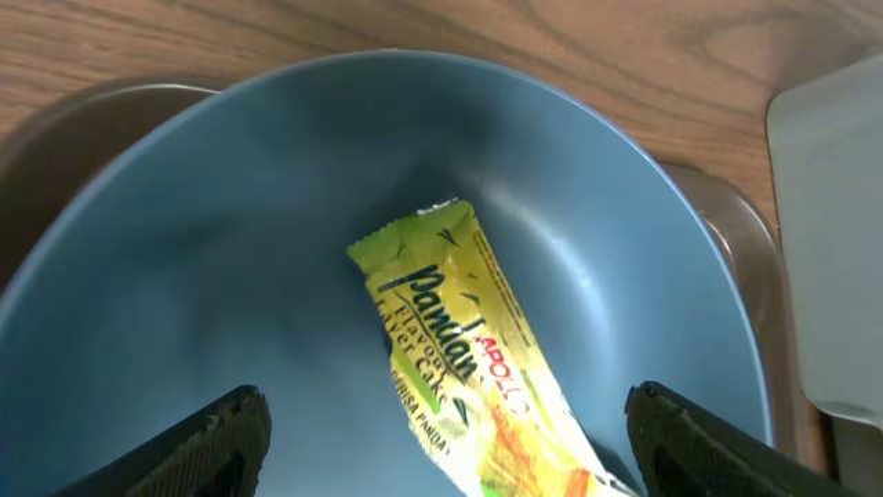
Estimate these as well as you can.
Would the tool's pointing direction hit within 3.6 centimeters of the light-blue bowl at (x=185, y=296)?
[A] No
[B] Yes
[A] No
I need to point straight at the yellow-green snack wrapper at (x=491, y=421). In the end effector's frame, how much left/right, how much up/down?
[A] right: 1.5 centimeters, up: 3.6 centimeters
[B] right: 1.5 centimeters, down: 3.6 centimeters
[B] right: 1.5 centimeters, down: 3.6 centimeters
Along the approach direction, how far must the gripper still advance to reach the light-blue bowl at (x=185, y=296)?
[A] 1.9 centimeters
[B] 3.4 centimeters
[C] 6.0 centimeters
[B] 3.4 centimeters
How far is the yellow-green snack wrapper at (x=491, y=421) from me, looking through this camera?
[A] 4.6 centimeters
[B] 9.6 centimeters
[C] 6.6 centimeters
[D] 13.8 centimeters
[D] 13.8 centimeters
